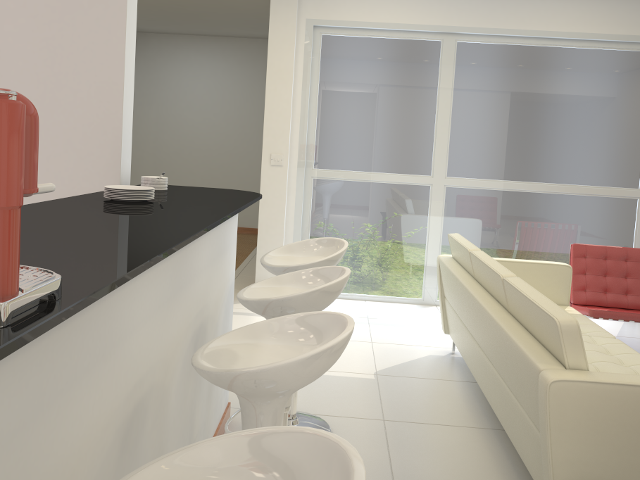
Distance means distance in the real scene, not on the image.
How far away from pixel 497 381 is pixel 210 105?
794 centimetres

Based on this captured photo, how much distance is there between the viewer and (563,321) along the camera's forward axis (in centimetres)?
230

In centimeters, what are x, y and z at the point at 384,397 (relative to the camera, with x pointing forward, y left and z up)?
(387, -39, -95)

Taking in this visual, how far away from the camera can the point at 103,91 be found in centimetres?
317

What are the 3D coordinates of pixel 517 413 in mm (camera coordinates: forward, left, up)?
(2781, -856, -748)

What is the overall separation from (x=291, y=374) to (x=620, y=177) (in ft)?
17.8

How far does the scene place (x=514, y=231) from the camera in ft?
20.1

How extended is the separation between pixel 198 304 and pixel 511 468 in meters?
1.76

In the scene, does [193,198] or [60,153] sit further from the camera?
[60,153]

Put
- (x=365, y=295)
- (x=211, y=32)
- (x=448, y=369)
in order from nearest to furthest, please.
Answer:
(x=448, y=369) < (x=365, y=295) < (x=211, y=32)

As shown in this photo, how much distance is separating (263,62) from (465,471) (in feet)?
26.5

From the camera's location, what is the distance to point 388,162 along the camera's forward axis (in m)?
6.06

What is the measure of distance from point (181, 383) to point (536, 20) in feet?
16.5

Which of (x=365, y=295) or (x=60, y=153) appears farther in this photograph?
(x=365, y=295)

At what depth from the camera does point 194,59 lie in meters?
9.93

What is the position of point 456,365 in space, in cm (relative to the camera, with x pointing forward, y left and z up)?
(453, -97, -89)

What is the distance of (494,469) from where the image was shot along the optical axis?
3096mm

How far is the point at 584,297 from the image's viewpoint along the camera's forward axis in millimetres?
5202

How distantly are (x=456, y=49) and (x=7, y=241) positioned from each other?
562 centimetres

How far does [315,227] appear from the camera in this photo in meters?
6.18

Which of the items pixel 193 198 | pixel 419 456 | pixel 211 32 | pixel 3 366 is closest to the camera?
pixel 3 366

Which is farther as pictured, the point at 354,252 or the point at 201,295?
the point at 354,252

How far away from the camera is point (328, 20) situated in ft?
19.1
